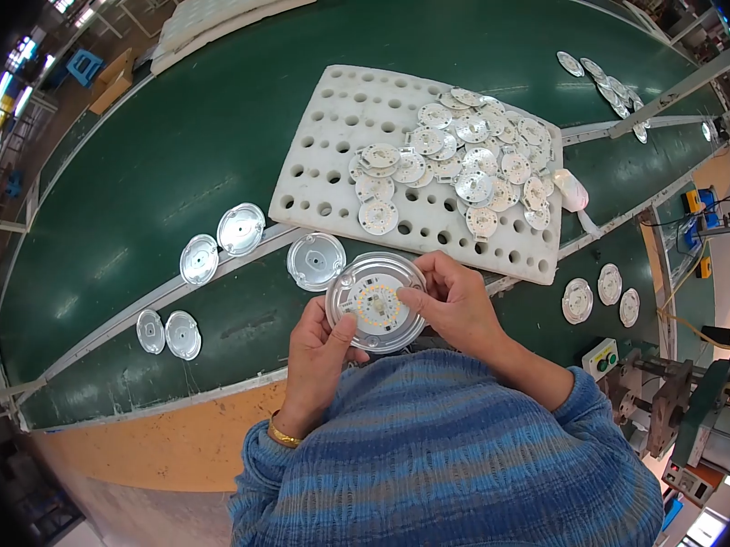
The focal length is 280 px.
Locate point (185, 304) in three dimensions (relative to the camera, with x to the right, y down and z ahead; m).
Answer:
(-0.396, 0.067, 0.523)

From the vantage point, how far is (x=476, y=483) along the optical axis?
0.477ft

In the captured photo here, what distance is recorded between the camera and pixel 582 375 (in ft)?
0.825

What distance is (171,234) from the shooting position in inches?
20.74

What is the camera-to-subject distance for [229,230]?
0.517 meters

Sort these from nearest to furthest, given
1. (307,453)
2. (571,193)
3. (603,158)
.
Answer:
(307,453) → (571,193) → (603,158)

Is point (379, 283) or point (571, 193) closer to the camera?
point (379, 283)

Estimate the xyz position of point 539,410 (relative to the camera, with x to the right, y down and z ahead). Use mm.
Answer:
(153, 123, 193)

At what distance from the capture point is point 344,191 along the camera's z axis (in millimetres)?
472

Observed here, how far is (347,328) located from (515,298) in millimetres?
423

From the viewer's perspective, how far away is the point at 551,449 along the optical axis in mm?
153

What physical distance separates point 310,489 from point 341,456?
0.040 metres

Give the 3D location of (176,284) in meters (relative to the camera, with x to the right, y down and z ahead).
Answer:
(-0.419, 0.024, 0.521)

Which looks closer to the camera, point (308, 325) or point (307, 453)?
point (307, 453)

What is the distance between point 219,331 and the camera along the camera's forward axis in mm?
520

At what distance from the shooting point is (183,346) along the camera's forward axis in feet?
1.705

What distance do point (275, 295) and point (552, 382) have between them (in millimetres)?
475

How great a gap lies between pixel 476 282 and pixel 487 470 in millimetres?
171

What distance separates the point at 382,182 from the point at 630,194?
72.1cm

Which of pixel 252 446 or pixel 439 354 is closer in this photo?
pixel 252 446

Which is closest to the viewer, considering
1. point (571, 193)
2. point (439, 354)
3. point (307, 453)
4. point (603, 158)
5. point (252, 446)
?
point (307, 453)

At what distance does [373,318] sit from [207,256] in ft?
1.340

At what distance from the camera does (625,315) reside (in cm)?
52.6
